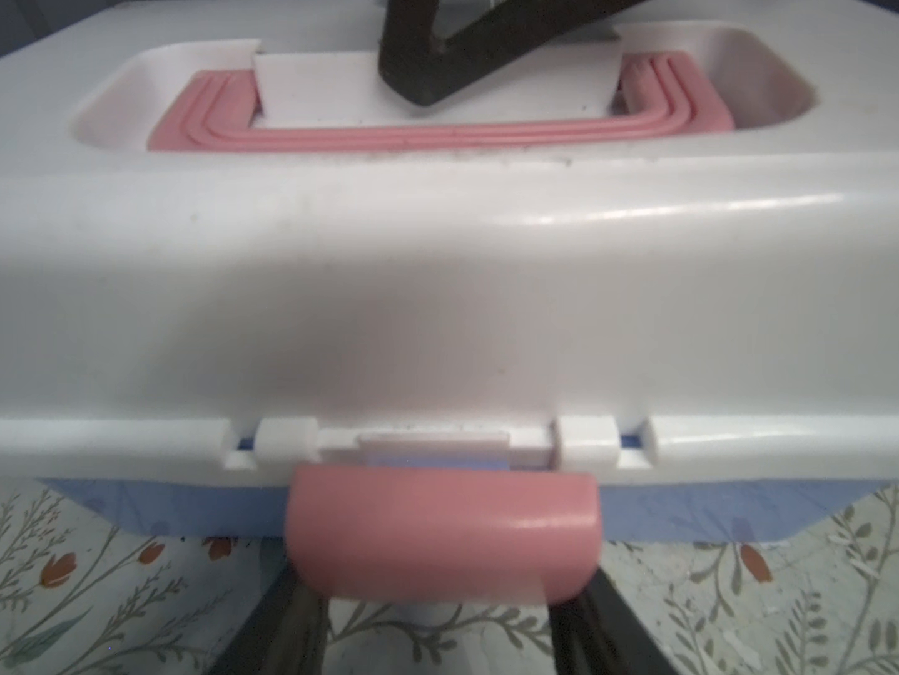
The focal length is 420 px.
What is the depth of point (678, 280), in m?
0.066
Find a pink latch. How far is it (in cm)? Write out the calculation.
Position in the image: (393, 535)
Edges: (285, 530), (601, 541)
Size in the image = sqrt((601 - 285)^2 + (541 - 530)^2) = 316 px
Actual size ≈ 4.8 cm
Depth = focal length * actual size / size in the image = 420 * 4.8 / 316 = 6.4 cm
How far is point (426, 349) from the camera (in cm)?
7.7
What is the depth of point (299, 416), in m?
0.090
